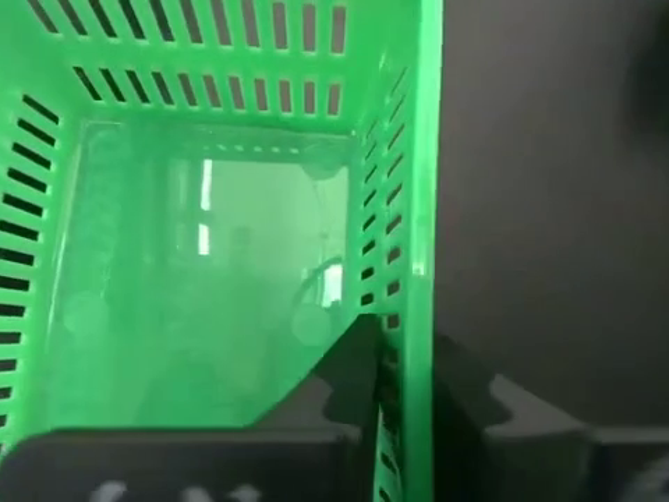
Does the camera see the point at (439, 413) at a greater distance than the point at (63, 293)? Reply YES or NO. NO
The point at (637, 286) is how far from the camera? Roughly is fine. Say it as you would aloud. Seventeen centimetres
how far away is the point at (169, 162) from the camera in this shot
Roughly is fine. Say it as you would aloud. Seventeen centimetres
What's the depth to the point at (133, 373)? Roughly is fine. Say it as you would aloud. Sixteen centimetres
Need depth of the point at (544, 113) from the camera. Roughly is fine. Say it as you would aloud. Seventeen centimetres
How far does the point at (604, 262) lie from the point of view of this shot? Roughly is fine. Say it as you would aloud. Seventeen centimetres
